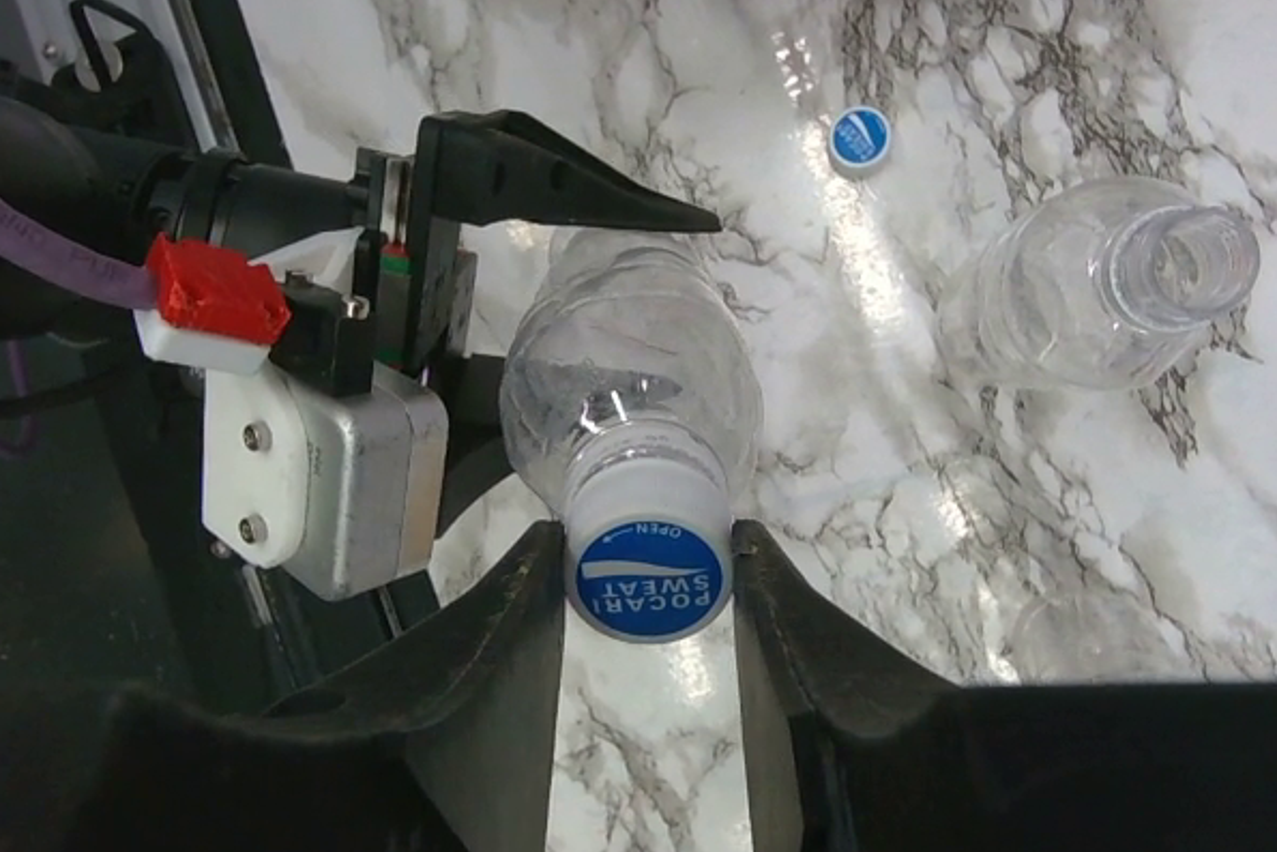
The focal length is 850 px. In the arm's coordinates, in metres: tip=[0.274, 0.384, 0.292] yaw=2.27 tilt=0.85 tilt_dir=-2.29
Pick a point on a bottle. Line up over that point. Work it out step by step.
Bottle: pixel (1112, 280)
Where the gripper would land: (651, 536)
Offset right in the image ≈ 0.101 m
Offset up in the image ≈ 0.053 m
Image right, in the arm's axes = (cos(yaw), sin(yaw)) = (cos(2.27), sin(2.27)) = (-0.644, 0.765)
Image up, in the arm's axes = (-sin(yaw), cos(yaw)) = (-0.765, -0.644)
Move = offset right × image right + offset up × image up = 0.101 × (-0.644, 0.765) + 0.053 × (-0.765, -0.644) = (-0.106, 0.043) m
Goal = tip + move = (0.274, 0.384) + (-0.106, 0.043) = (0.168, 0.427) m
Length of the move = √((-0.106)² + 0.043²) = 0.114 m
Lined up to begin with (within 0.02 m)? 0.114 ≥ 0.02, so no
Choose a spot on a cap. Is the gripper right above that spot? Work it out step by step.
Cap: pixel (859, 140)
Where the gripper would land: (651, 536)
Offset right in the image ≈ 0.046 m
Offset up in the image ≈ 0.144 m
Image right, in the arm's axes = (cos(yaw), sin(yaw)) = (cos(2.27), sin(2.27)) = (-0.644, 0.765)
Image up, in the arm's axes = (-sin(yaw), cos(yaw)) = (-0.765, -0.644)
Move = offset right × image right + offset up × image up = 0.046 × (-0.644, 0.765) + 0.144 × (-0.765, -0.644) = (-0.140, -0.058) m
Goal = tip + move = (0.274, 0.384) + (-0.140, -0.058) = (0.134, 0.326) m
Length of the move = √((-0.140)² + (-0.058)²) = 0.152 m
Lined up (within 0.02 m)? 0.152 ≥ 0.02, so no
